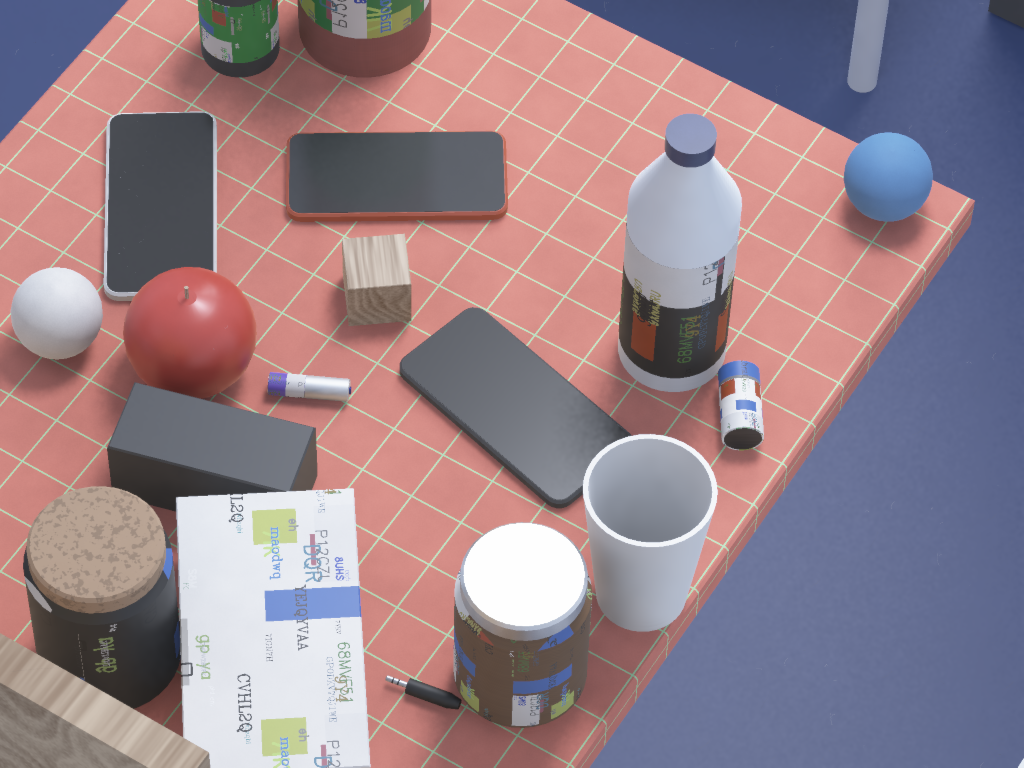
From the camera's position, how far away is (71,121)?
256.6 centimetres

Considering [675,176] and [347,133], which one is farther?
[347,133]

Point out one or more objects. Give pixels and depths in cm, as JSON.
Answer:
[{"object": "cup", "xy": [649, 510], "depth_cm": 234.8}, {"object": "plug", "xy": [428, 692], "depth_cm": 231.7}]

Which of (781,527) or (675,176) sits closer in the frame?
(675,176)

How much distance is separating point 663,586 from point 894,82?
1.52m

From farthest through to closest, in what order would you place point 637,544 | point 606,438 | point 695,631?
point 695,631 → point 606,438 → point 637,544

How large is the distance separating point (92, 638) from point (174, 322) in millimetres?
237

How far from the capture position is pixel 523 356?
2457 millimetres

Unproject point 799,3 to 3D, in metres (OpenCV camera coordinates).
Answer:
(0.276, -0.366, 3.795)

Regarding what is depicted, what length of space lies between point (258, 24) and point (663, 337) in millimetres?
358

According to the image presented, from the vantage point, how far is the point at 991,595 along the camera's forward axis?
11.216 feet

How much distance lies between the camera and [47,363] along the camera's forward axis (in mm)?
2457

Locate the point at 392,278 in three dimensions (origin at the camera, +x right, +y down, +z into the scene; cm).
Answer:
(-7.4, -6.5, 245.0)

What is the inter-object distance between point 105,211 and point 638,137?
1.145 ft

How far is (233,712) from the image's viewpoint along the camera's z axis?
88.30 inches

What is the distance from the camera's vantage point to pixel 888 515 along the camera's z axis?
11.363 feet

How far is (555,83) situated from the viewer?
259.2 centimetres

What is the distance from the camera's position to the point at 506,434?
2423mm
